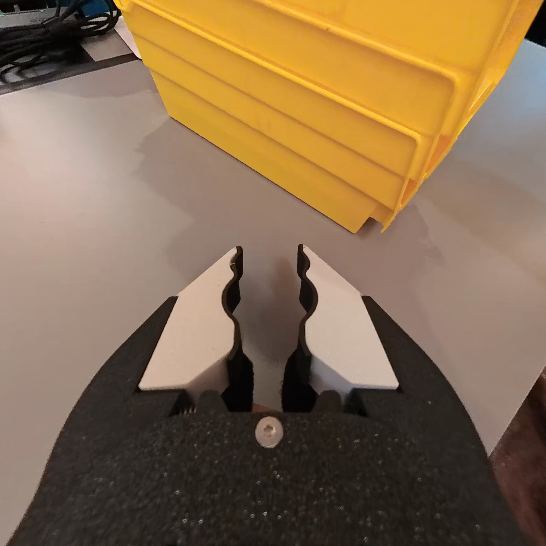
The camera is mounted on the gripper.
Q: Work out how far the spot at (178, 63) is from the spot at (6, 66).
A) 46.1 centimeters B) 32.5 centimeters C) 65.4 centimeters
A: B
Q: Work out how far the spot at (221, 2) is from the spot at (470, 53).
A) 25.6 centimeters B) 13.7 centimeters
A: B
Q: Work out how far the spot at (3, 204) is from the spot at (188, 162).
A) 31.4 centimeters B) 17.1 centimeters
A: B
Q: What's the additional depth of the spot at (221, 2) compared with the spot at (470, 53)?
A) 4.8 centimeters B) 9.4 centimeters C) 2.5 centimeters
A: A
